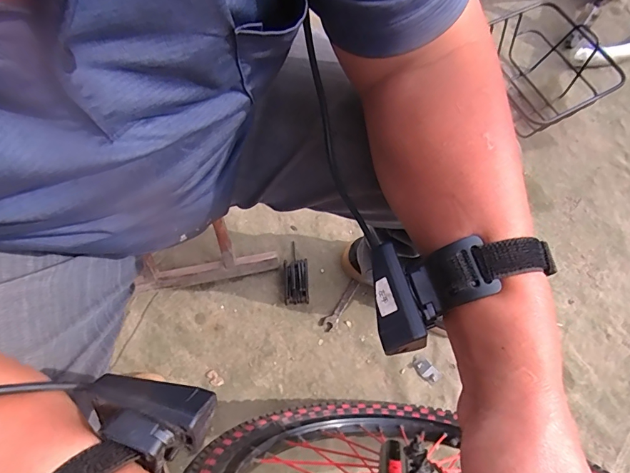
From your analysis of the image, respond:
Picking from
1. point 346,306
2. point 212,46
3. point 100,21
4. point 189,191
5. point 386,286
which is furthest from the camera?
point 346,306

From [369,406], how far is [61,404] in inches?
20.46

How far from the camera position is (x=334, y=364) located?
28.75 inches

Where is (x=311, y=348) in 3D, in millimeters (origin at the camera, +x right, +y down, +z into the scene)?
(-5, 202, 740)

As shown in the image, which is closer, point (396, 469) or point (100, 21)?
point (100, 21)

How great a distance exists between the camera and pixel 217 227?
0.738m

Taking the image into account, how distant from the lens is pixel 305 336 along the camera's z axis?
0.749 m

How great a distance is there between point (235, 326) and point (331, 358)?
0.598 ft

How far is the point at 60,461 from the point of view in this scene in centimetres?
21.5

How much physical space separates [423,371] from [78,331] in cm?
55.6

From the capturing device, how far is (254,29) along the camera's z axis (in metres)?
0.224

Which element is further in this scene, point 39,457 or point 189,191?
point 189,191

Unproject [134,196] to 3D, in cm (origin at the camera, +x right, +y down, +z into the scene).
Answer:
(-12.5, -2.7, 29.2)

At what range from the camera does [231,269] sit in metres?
0.776

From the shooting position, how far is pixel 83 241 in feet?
1.078

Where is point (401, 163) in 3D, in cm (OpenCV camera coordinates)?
(5.6, -4.7, 26.2)

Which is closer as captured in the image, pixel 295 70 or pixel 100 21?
pixel 100 21

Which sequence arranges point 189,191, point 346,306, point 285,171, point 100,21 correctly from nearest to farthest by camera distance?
point 100,21, point 189,191, point 285,171, point 346,306

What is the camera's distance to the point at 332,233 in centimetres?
82.0

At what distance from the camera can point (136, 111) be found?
23.6 centimetres

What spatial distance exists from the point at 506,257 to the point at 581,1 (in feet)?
3.714

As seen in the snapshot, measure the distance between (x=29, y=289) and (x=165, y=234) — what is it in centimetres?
10.9

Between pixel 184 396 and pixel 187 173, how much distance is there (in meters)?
0.156
